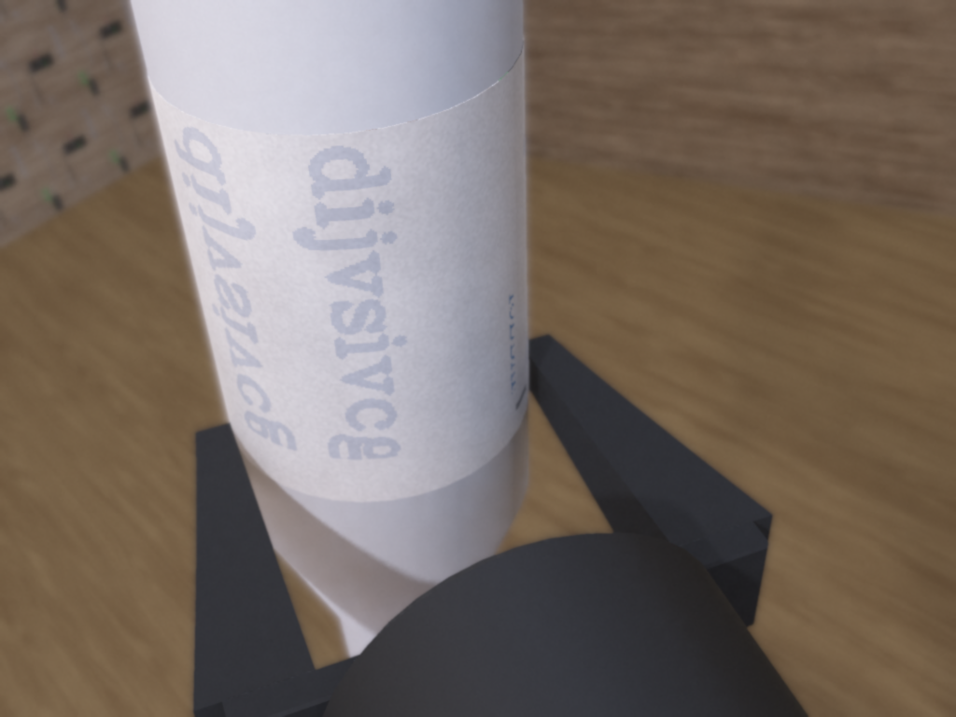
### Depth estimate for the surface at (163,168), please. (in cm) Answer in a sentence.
It's roughly 319.7 centimeters from the lens.

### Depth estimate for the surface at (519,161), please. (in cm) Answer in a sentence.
It's roughly 19.3 centimeters from the lens.

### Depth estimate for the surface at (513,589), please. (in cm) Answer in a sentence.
It's roughly 15.6 centimeters from the lens.

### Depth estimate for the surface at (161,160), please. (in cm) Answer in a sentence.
It's roughly 325.1 centimeters from the lens.

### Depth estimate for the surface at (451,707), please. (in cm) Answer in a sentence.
It's roughly 14.8 centimeters from the lens.

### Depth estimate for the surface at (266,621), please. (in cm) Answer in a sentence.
It's roughly 18.4 centimeters from the lens.

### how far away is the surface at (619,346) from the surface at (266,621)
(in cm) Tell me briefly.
Approximately 192.6 centimeters.

